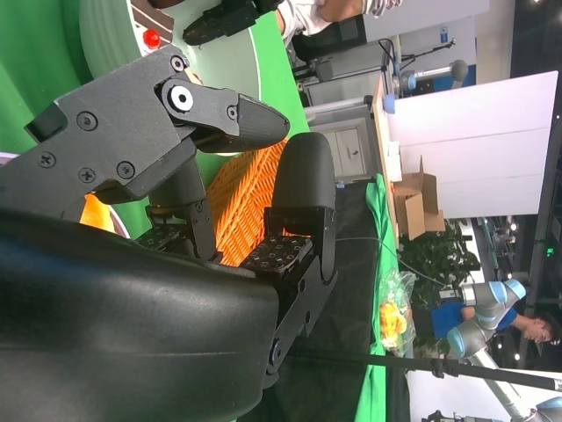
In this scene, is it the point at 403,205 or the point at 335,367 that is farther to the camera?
the point at 403,205

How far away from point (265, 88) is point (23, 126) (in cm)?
46.5

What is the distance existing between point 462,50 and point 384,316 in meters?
4.509

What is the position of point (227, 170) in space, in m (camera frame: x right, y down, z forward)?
(-0.075, -0.052, 0.447)

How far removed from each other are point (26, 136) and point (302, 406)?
829mm

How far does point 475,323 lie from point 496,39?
4154 mm

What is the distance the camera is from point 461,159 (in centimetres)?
272.5

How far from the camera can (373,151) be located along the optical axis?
250.2cm

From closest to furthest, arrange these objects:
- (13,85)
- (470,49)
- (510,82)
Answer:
(13,85) < (510,82) < (470,49)

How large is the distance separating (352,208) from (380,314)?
1.475 feet

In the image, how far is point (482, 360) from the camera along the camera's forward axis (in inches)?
59.59

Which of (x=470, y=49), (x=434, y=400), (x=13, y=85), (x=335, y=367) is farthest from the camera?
(x=470, y=49)

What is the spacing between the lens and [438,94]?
2.440 meters

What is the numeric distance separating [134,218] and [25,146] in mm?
107

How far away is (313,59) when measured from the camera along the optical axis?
4.744 ft

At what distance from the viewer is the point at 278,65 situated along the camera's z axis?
723 mm

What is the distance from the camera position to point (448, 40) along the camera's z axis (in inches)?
169.85

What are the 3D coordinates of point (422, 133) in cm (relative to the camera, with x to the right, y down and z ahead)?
(107.0, -59.7, 264.7)

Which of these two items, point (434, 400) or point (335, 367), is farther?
point (434, 400)

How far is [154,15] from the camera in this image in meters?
0.327

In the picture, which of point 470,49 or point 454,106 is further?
point 470,49

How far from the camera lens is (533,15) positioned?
391.9 cm

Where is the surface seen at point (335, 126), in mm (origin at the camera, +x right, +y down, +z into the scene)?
(368, -620, 2531)
